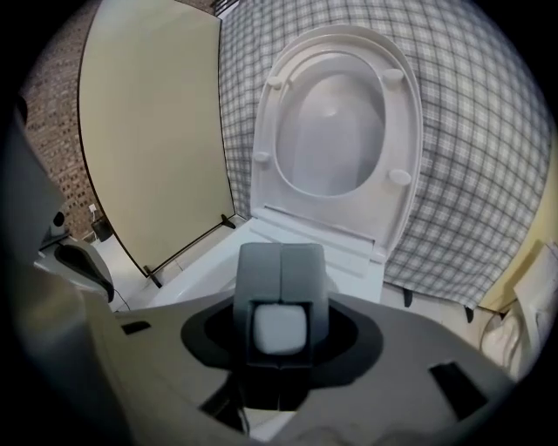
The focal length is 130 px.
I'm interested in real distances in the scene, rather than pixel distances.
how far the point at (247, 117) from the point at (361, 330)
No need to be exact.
The point at (247, 117) and the point at (361, 330) sit about 0.91 m from each other.
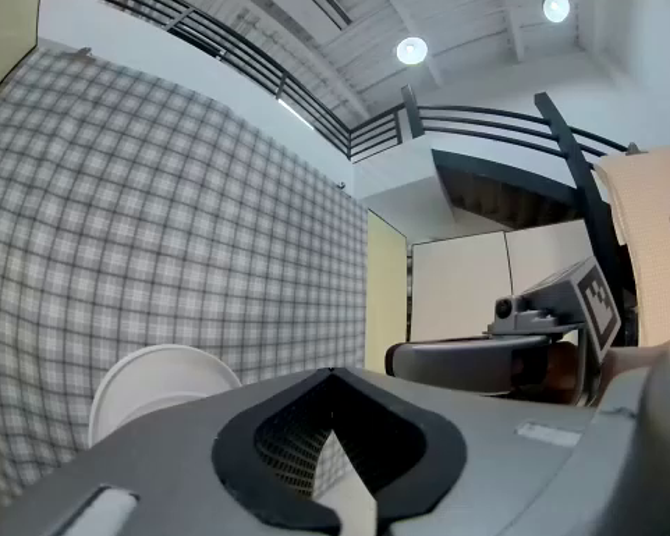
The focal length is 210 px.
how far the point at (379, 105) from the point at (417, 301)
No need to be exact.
The point at (379, 105) and the point at (417, 301) sit about 3.80 m from each other.
